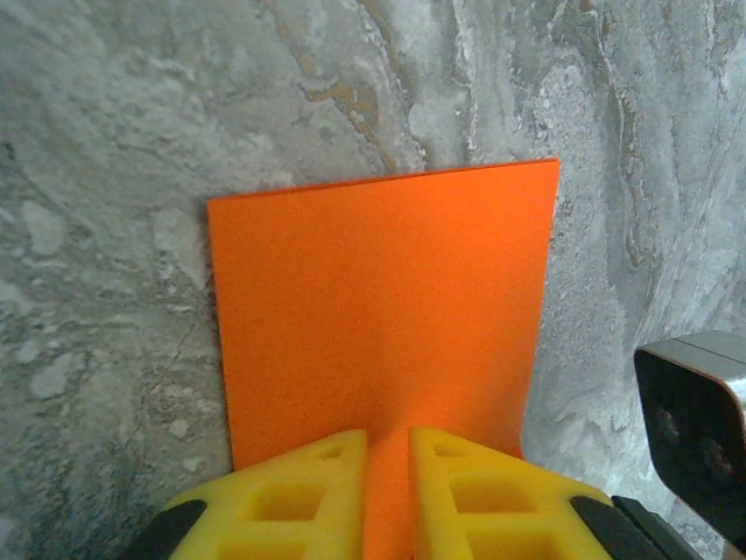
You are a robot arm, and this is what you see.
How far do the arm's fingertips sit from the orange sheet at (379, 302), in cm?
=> ~3 cm.
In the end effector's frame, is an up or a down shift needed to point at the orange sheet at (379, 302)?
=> Up.
